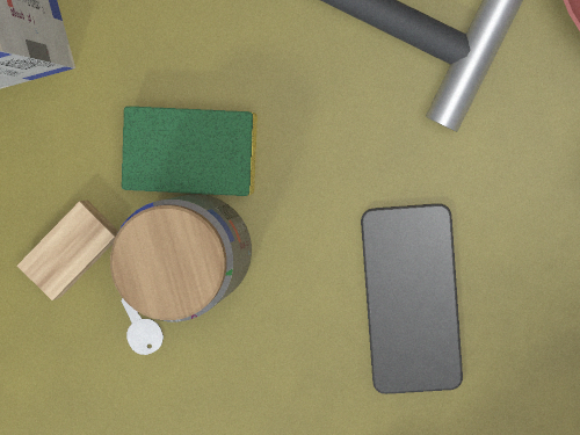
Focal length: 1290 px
What distance separates point (454, 254) from the phone located at (412, 298) (inches)?
Answer:
2 inches
How far away from the viewer does the phone located at (412, 298) sit (inches)?
Answer:
38 inches
Estimate how far from the lens point (190, 117) is. (in inches)
Answer:
38 inches
